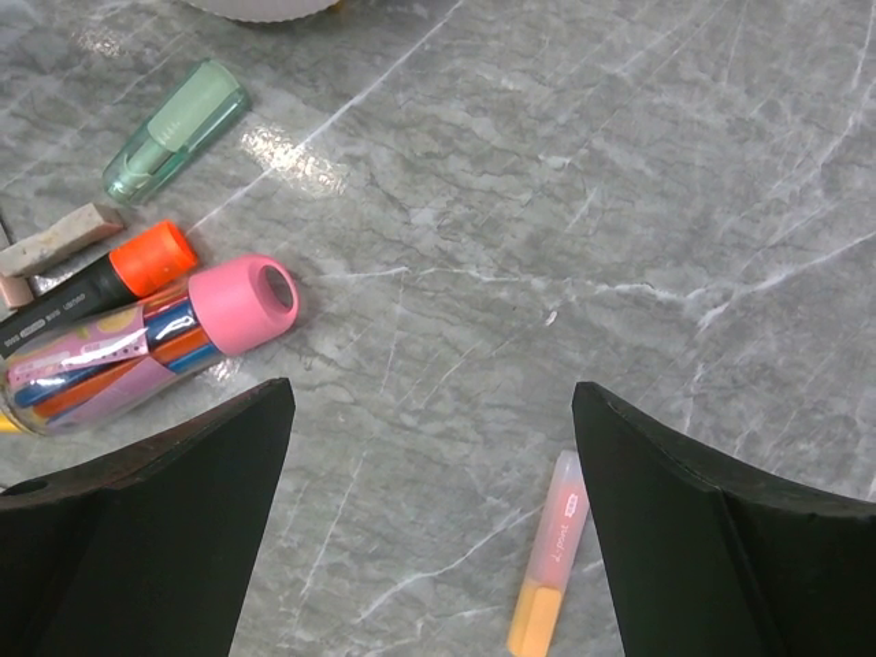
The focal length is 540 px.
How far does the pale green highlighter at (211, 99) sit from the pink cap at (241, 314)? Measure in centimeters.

11 cm

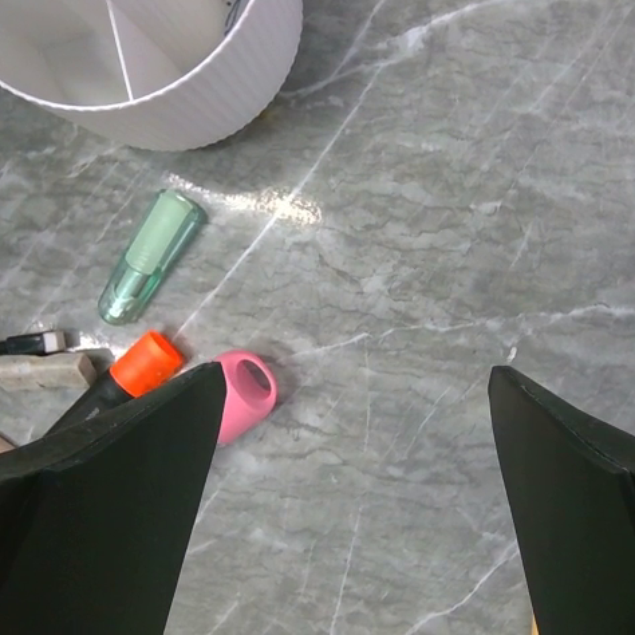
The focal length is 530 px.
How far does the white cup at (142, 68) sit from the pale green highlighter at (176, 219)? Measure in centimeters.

8 cm

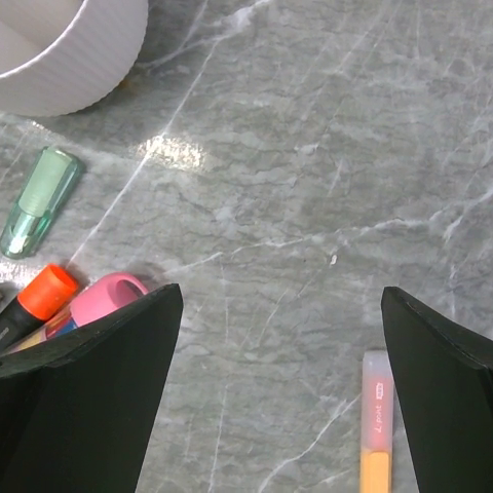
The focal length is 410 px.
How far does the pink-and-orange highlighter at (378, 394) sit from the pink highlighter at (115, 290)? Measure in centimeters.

20 cm

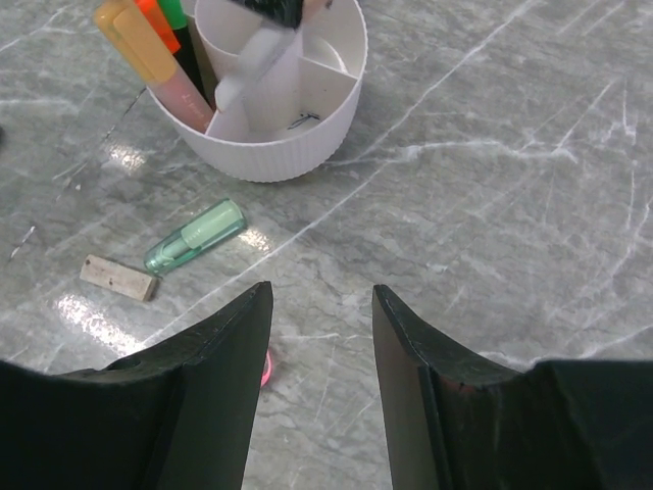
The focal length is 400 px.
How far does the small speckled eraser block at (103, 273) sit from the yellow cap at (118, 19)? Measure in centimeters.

18 cm

